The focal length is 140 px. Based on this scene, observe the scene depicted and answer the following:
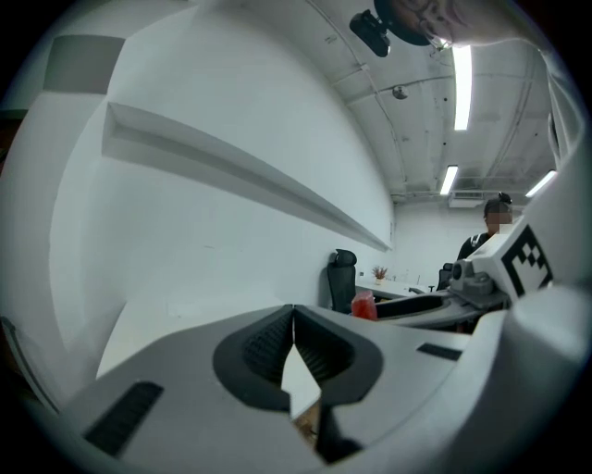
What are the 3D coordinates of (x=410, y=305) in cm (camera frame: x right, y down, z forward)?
(14.3, 8.6, 13.8)

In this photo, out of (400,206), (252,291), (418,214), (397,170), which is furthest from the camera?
(400,206)

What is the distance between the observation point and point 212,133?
0.411 m

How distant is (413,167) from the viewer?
2430 mm

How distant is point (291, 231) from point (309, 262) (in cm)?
30.8

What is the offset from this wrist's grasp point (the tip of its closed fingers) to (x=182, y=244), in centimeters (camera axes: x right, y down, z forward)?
(-48.4, -2.2, 37.7)

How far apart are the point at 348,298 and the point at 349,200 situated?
949mm

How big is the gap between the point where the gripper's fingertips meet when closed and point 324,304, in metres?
1.338

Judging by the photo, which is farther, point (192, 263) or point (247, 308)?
point (247, 308)

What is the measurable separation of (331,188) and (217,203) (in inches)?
31.46

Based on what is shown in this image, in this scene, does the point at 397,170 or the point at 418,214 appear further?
the point at 418,214

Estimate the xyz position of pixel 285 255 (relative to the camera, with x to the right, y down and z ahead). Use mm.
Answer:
(-75, 116, 905)

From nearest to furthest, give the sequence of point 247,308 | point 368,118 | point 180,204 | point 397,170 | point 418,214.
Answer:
1. point 180,204
2. point 247,308
3. point 368,118
4. point 397,170
5. point 418,214

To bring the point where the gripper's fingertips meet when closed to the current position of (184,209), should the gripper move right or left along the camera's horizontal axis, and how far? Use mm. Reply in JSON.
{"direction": "left", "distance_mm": 479}

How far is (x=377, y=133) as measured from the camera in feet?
5.847

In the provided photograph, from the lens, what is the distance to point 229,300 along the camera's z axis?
63.5cm

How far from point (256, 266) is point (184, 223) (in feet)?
1.380

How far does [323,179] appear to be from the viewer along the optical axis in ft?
3.076

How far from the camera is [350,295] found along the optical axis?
128.9 cm

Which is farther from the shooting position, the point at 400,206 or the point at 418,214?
the point at 400,206

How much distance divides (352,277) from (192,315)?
1.398 metres

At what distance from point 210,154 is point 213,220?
0.319 meters

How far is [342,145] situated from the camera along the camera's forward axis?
1.200 m

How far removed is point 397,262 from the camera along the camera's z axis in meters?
3.659

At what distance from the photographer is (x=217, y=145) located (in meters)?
0.477

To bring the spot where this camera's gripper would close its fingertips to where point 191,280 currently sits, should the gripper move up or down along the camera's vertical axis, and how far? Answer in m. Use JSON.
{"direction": "down", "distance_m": 0.137}

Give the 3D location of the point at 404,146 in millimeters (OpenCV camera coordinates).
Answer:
(2065, -1740, 1998)
